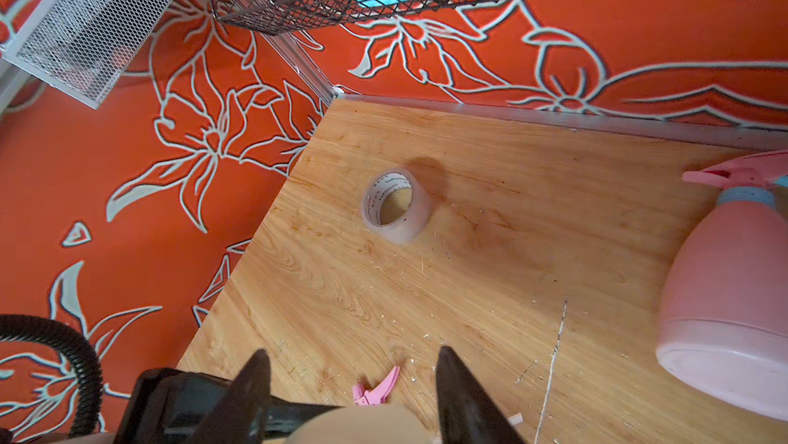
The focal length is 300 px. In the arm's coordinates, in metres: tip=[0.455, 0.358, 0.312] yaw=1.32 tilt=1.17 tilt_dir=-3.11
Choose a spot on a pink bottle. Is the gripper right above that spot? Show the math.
Pink bottle: pixel (704, 319)
Going straight down, the gripper lands at: (523, 407)
Error right in the picture ≈ 0.133 m
Error up in the picture ≈ 0.038 m
Picture right, in the arm's axes = (cos(yaw), sin(yaw)) = (cos(1.32), sin(1.32)) = (0.248, 0.969)
Picture up, in the arm's axes = (-sin(yaw), cos(yaw)) = (-0.969, 0.248)
Move = error right × picture right + error up × picture up = 0.133 × (0.248, 0.969) + 0.038 × (-0.969, 0.248) = (-0.004, 0.138) m
Target = tip + move = (0.455, 0.358) + (-0.004, 0.138) = (0.451, 0.496) m
Length of the move = √((-0.004)² + 0.138²) = 0.138 m
Lined up (within 0.02 m)? 0.138 ≥ 0.02, so no
